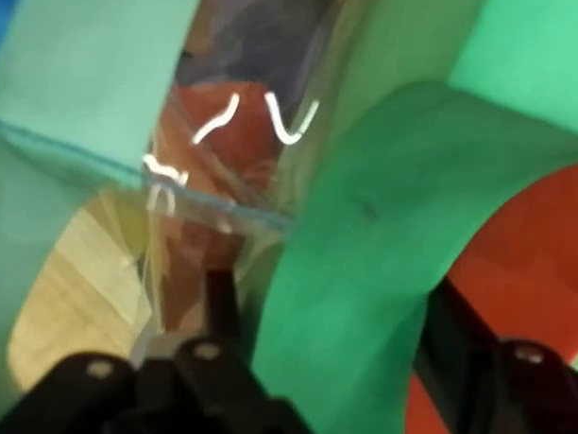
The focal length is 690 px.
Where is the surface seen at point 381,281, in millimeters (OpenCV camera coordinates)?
(19, 14, 148)

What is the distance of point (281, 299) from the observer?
0.474 feet

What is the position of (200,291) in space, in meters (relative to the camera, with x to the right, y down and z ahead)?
(-0.021, 0.018, 0.161)

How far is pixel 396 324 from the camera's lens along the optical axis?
0.504 feet

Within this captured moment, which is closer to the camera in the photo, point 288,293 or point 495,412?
point 495,412

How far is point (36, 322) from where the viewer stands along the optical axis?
0.368 m

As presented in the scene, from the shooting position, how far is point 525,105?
0.103 m

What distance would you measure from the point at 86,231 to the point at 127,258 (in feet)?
0.088

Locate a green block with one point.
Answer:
[353,212]

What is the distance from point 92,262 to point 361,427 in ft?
0.790

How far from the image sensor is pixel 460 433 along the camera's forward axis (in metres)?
0.142

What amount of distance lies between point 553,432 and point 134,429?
0.062 meters

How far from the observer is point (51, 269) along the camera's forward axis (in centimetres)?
35.8

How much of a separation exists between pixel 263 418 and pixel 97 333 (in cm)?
30.6

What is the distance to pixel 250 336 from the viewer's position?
148 millimetres

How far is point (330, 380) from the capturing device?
15.3cm

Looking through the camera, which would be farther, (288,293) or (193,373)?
(288,293)
